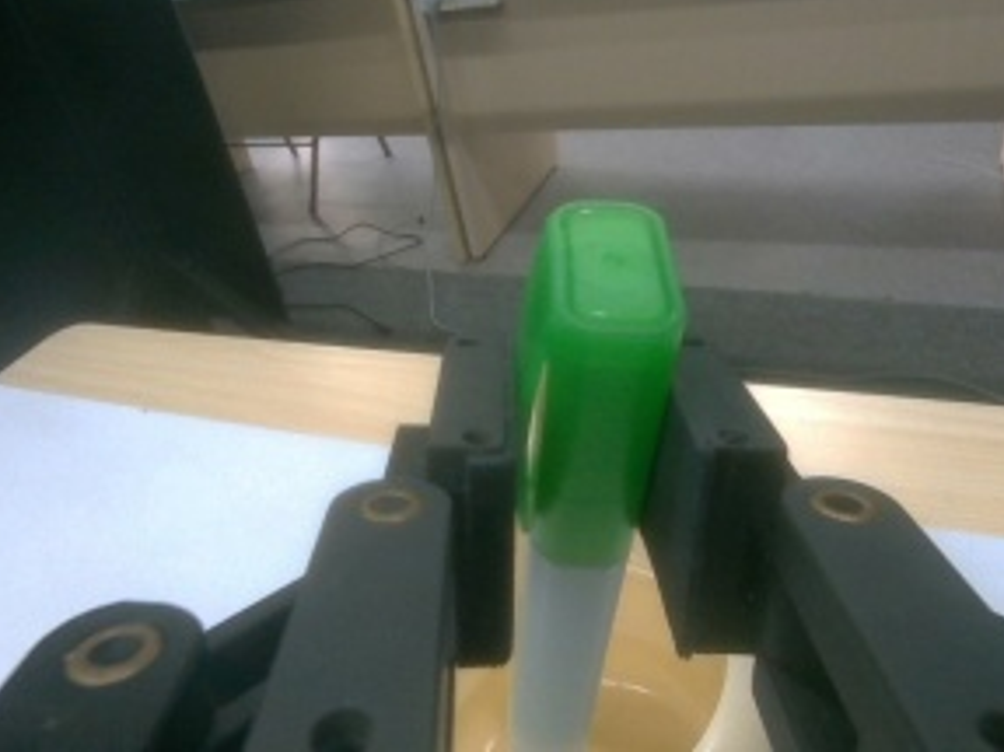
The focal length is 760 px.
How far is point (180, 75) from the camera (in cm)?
127.7
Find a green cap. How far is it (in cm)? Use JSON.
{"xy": [603, 299], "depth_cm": 8.3}
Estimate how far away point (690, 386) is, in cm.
8.6
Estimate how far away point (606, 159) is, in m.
2.15
